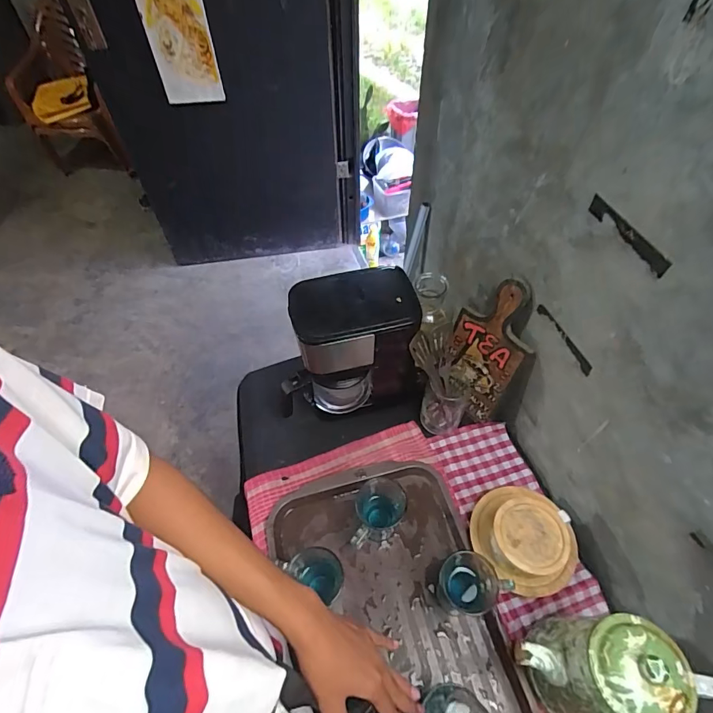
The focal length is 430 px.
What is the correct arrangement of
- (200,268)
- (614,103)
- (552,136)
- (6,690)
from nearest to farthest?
(6,690), (614,103), (552,136), (200,268)

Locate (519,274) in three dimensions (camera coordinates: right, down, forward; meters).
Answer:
(0.258, -0.131, 0.668)

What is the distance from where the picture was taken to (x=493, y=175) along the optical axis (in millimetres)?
681

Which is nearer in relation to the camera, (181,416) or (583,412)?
(583,412)

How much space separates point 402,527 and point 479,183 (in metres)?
0.596

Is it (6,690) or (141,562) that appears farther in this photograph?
(141,562)

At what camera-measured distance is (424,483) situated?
74.8 centimetres

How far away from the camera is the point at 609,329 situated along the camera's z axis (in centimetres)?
52.3

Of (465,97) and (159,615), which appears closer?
(159,615)

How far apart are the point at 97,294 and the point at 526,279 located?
78.54 inches

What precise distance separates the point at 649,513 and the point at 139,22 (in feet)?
5.425

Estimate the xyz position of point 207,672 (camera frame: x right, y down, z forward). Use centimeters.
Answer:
(-8.7, 18.3, 25.3)

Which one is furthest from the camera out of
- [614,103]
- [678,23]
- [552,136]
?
[552,136]

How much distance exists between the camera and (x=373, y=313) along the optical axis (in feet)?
2.135

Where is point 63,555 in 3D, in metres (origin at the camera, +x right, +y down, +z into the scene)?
(-0.147, 0.100, 0.216)

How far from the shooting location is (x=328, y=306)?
65.3 centimetres

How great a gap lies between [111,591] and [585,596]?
66.5cm

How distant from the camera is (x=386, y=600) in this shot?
2.133 feet

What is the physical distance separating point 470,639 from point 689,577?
29.2 cm

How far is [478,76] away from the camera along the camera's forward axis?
660 millimetres

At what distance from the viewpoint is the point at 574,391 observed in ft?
2.057

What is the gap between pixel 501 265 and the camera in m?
0.737

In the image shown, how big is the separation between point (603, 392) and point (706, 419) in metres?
0.142
